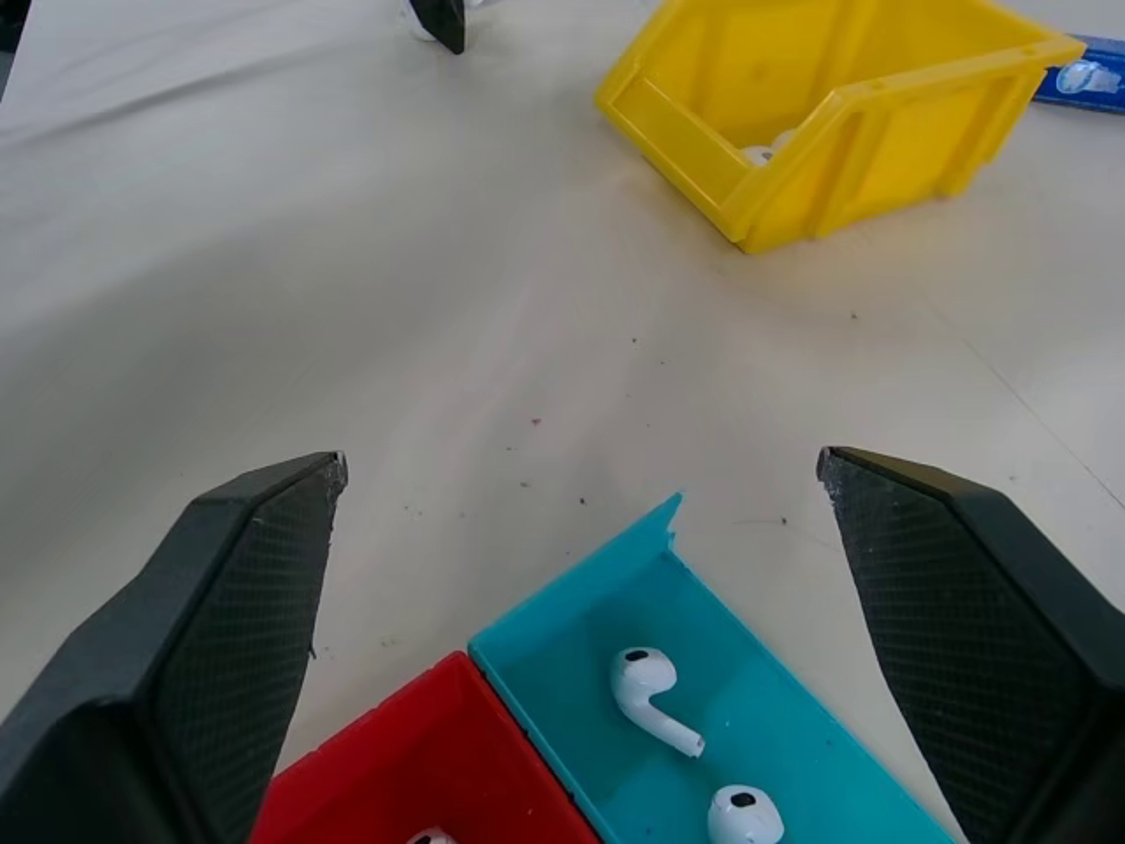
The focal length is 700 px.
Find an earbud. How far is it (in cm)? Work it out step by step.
Pixel: (744, 816)
Edges: (709, 814), (777, 814)
Size in pixels = 777 − 709 = 68 px
True size ≈ 1.6 cm
Depth = focal length × true size ÷ size in pixels = 700 × 1.6 ÷ 68 = 16.5 cm
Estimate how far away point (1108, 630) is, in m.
0.059
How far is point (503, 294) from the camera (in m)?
0.302
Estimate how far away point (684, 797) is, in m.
0.173
